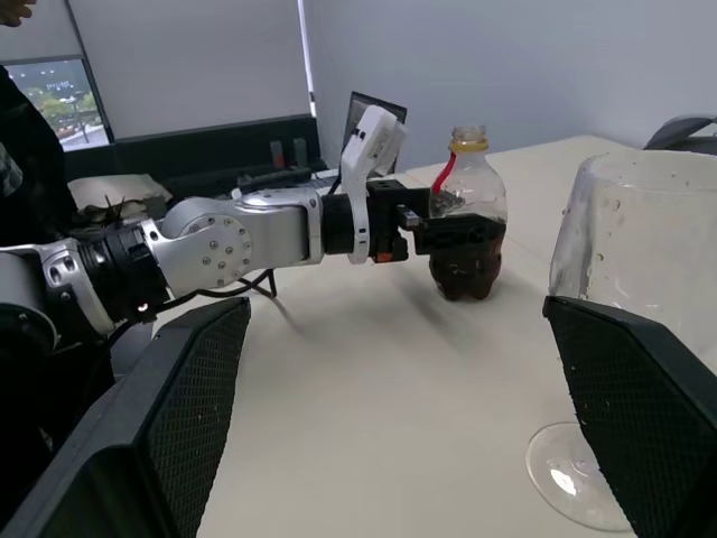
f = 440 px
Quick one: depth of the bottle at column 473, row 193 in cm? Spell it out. Thirty-five centimetres.
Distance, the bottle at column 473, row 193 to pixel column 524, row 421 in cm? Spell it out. Seventeen centimetres.
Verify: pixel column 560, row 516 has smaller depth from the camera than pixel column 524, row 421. Yes.
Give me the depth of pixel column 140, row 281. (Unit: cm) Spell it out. Twenty-nine centimetres.
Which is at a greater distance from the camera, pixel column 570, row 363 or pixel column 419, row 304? Pixel column 419, row 304.
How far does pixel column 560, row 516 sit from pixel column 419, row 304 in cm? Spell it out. Twenty centimetres.
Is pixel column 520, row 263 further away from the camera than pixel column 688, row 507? Yes.
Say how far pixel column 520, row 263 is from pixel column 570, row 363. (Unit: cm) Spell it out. Thirty-seven centimetres.
